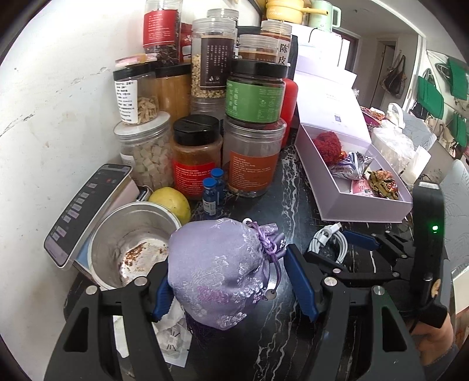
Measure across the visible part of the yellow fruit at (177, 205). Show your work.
True span ≈ 5.2 cm
Edge pixels: (155, 190), (191, 215)
Span in pixels = √((191 - 155)² + (215 - 190)²) = 44 px
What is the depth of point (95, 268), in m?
0.115
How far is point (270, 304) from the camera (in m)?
0.167
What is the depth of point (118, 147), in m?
0.210
